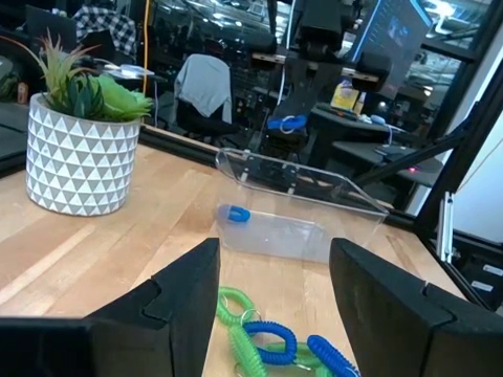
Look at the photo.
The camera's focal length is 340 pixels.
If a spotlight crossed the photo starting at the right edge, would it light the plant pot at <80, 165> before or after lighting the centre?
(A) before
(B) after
B
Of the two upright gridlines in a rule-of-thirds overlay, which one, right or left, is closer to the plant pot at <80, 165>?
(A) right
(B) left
B
